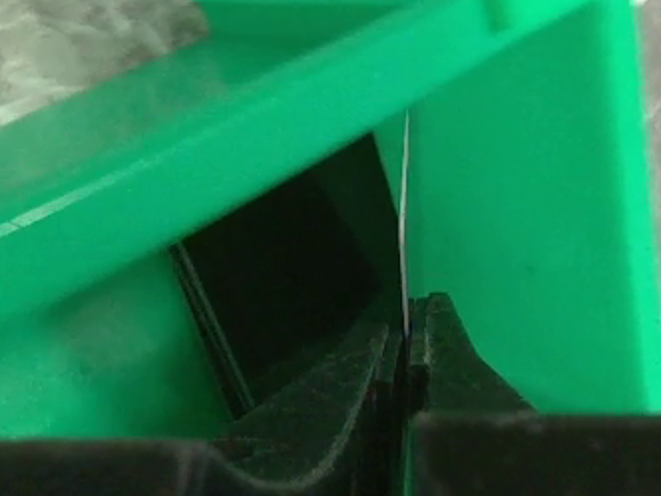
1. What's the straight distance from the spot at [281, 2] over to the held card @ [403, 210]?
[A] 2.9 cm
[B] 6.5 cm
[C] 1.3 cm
[B] 6.5 cm
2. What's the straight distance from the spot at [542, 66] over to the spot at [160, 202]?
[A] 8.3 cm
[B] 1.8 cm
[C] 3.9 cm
[A] 8.3 cm
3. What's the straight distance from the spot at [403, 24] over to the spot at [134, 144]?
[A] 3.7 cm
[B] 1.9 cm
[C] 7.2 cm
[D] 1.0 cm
[A] 3.7 cm
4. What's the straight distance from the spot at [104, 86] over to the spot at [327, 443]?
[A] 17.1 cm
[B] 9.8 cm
[B] 9.8 cm
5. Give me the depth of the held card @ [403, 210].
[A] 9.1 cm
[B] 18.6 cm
[B] 18.6 cm
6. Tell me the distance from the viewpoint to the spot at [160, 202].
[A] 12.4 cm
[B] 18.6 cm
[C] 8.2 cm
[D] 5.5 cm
[C] 8.2 cm
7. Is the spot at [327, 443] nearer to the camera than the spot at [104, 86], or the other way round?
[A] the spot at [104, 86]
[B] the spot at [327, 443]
[B] the spot at [327, 443]
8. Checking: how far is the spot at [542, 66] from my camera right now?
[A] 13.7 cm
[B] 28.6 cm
[A] 13.7 cm
